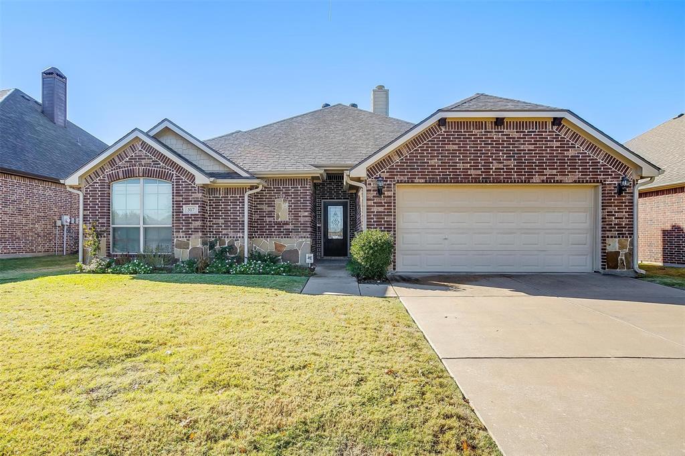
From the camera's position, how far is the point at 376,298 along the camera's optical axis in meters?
6.39

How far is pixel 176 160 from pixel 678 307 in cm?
1146

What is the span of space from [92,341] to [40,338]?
632mm

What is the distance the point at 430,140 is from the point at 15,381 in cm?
891

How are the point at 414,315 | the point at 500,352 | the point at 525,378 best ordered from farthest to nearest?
1. the point at 414,315
2. the point at 500,352
3. the point at 525,378

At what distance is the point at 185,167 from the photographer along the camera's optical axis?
9.97 meters

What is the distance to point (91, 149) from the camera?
67.8ft

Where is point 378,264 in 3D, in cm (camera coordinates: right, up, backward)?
(83, -85, -826)

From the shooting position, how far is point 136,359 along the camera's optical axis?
350cm

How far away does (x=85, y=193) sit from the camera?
33.7ft

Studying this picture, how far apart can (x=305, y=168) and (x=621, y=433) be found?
30.8 ft

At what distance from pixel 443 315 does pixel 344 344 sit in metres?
2.08

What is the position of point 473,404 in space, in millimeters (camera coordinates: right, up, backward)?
(1034, -1392, -2797)

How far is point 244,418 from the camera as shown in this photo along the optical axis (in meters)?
2.54

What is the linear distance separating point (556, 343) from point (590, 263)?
22.3 ft

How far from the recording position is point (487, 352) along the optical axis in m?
3.88

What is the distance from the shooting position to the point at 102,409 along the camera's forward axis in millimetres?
2652

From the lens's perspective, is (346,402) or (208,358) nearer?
(346,402)

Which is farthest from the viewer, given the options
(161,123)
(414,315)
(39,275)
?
(161,123)

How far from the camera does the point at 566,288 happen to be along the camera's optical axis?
24.7 feet

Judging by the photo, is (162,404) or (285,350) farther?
(285,350)

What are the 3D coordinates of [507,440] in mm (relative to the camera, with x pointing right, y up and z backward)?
(1101, -1418, -2373)

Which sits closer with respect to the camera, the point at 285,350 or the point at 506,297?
the point at 285,350
